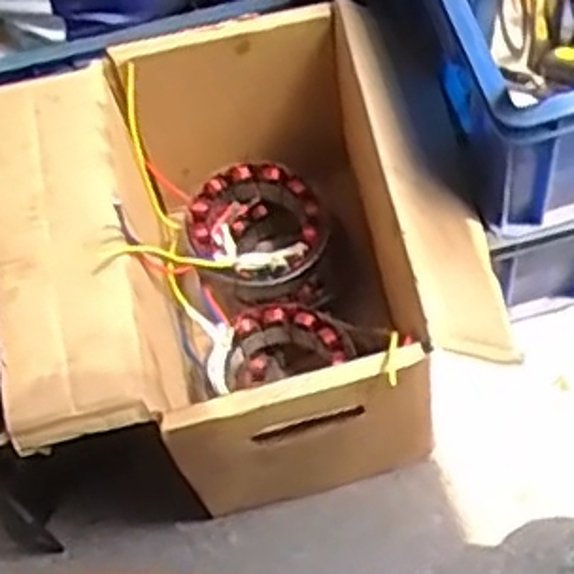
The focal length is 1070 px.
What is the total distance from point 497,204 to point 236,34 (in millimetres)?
238

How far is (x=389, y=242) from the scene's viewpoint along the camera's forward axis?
0.74 meters

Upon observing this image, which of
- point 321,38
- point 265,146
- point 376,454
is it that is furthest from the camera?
point 265,146

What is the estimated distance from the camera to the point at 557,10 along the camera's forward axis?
0.81 meters

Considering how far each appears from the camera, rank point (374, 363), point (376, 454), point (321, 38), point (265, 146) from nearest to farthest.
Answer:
1. point (374, 363)
2. point (376, 454)
3. point (321, 38)
4. point (265, 146)

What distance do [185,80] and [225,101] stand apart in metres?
0.05

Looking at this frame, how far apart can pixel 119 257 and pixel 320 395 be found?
163mm

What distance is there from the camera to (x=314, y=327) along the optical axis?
2.727 feet

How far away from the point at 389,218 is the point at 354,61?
13.7 centimetres

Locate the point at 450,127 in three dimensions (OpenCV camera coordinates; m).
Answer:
(0.123, -0.120, 0.798)

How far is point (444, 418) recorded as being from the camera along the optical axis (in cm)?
85.7

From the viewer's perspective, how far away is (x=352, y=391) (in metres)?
0.69

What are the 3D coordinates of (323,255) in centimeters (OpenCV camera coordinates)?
(3.0, -2.5, 87.1)

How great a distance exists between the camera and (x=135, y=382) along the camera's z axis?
0.69 meters

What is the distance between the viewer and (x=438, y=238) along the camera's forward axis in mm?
719

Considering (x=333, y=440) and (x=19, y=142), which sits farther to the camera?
(x=19, y=142)

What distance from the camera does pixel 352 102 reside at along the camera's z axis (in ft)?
2.64

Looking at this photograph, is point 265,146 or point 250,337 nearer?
point 250,337

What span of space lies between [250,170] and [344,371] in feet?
0.89

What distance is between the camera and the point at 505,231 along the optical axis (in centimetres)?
76.8

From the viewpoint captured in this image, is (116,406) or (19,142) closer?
(116,406)

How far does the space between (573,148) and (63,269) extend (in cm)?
34.8

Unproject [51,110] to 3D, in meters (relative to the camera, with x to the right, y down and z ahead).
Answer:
(-0.171, -0.129, 0.805)
